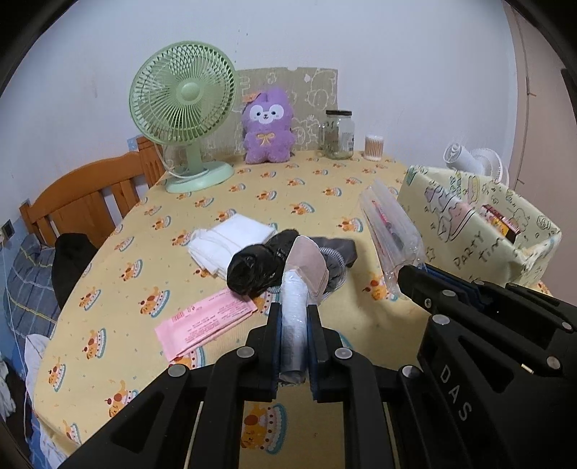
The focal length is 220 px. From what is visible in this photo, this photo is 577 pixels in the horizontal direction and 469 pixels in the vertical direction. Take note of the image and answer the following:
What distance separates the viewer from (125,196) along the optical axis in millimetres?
590

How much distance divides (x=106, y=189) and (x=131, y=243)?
0.54 m

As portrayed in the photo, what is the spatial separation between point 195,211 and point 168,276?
0.518 feet

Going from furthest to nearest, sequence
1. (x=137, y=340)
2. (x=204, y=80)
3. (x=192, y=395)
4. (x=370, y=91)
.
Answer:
(x=370, y=91)
(x=204, y=80)
(x=137, y=340)
(x=192, y=395)

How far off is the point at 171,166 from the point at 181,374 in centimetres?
71.5

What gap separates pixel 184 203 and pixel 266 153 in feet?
0.85

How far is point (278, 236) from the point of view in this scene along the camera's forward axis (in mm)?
221

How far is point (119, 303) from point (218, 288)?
125 millimetres

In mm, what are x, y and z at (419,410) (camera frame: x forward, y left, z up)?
(44, -37, -46)

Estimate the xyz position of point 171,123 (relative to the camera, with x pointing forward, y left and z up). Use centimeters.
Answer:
(30.3, 21.1, 22.8)

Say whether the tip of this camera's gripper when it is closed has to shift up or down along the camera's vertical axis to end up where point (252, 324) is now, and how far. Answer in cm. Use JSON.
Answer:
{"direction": "down", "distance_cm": 2.6}

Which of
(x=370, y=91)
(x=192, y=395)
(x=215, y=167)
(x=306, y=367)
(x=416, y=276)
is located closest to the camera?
(x=192, y=395)

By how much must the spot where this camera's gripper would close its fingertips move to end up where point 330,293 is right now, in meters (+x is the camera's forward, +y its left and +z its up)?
(0.072, -0.037, -0.003)

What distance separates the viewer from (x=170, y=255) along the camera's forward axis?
0.26 metres

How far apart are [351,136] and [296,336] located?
1.905 feet

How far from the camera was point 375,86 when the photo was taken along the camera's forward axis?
52.7 cm

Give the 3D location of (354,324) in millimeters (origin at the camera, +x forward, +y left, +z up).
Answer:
(174, -53, -60)

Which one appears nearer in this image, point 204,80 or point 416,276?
point 416,276

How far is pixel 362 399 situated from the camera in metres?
0.05

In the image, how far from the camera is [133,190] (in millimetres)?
593

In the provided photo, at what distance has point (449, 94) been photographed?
523mm

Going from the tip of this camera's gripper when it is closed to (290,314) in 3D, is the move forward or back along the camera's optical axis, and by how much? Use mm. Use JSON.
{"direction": "back", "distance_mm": 25}

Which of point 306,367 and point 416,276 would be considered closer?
point 306,367

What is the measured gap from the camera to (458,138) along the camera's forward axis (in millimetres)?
643

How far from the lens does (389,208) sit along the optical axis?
0.14 metres

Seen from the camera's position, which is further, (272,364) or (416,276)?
(416,276)

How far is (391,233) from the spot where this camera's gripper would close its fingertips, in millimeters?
80
